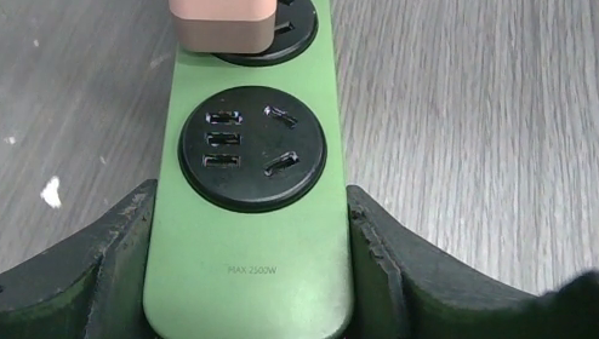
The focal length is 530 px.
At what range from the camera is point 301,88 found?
139 millimetres

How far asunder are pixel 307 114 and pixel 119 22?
0.377 feet

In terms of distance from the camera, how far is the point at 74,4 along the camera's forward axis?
0.680 feet

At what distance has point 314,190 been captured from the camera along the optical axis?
0.125 m

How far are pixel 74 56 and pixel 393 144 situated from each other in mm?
126

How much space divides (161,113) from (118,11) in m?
0.055

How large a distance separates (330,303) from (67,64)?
0.142 meters

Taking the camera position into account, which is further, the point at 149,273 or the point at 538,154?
the point at 538,154

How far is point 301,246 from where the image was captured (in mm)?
118

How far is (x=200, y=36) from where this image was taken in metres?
0.131

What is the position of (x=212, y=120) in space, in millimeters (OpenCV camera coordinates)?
(-22, -12, 130)

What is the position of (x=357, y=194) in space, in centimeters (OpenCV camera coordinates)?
(1.4, 0.6, 13.5)

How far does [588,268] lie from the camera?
0.576 ft

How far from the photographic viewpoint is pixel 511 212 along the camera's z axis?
0.182 metres

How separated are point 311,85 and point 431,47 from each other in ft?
0.301

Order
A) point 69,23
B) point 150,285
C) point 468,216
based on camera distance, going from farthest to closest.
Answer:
1. point 69,23
2. point 468,216
3. point 150,285

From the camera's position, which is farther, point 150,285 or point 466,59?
point 466,59

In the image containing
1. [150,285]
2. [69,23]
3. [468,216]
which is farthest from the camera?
[69,23]

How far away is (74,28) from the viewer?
201 millimetres

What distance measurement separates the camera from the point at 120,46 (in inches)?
7.85

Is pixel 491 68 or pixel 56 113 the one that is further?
pixel 491 68

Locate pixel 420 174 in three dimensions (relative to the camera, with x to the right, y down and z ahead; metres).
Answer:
(0.041, 0.002, 0.185)
